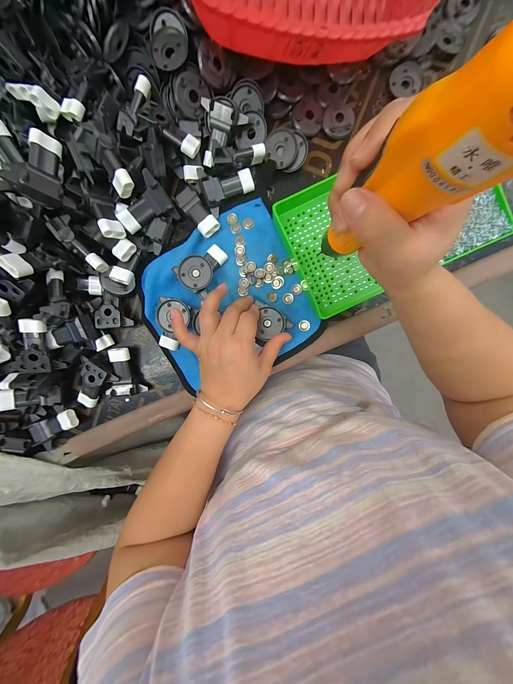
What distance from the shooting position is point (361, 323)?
0.304 meters

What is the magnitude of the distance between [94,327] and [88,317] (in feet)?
0.048

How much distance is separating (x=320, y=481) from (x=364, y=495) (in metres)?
0.037

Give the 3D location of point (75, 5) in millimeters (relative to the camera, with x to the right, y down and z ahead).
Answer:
(-194, -360, 250)

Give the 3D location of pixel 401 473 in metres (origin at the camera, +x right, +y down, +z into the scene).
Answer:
(0.122, 0.110, 0.196)

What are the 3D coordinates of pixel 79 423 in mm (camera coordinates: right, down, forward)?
(-245, 113, 323)

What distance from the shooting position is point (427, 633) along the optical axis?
0.130 metres

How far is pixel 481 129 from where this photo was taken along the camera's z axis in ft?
0.229

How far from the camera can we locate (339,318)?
31.8cm

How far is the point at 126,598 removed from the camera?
0.207m

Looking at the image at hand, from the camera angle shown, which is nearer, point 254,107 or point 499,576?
point 499,576

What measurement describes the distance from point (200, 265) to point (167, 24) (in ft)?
0.836

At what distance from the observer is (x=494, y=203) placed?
26.5cm

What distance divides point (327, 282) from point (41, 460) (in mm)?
463

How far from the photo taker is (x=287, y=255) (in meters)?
0.304

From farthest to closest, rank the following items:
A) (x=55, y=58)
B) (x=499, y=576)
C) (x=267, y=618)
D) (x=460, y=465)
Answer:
(x=55, y=58)
(x=460, y=465)
(x=267, y=618)
(x=499, y=576)

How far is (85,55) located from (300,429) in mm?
498

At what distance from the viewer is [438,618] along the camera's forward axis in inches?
5.20

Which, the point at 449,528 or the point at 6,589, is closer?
the point at 449,528

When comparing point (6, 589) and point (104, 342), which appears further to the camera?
point (6, 589)

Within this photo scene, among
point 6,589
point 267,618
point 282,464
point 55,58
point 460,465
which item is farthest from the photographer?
point 6,589

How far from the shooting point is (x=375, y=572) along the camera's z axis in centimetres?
15.7

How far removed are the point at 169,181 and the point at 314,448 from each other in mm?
373
